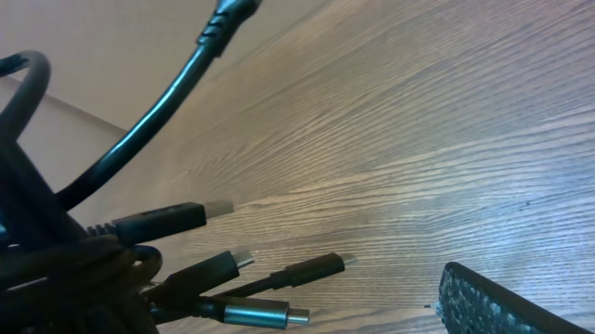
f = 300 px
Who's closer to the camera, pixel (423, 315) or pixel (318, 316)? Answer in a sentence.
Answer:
That would be pixel (423, 315).
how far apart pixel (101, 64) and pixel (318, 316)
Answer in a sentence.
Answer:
They're about 77.6 centimeters apart.
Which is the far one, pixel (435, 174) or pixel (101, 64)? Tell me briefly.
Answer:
Farther: pixel (101, 64)
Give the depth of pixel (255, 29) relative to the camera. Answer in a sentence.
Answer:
It's roughly 64.6 centimeters from the lens.
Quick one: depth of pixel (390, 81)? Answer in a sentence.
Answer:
It's 41.8 centimeters away.
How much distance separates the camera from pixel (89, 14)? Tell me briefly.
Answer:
Maybe 62.3 centimeters.
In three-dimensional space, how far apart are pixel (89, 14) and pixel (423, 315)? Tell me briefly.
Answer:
Best guess: 79.4 centimeters.
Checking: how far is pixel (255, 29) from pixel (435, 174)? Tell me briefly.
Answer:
Estimated: 49.8 centimeters.
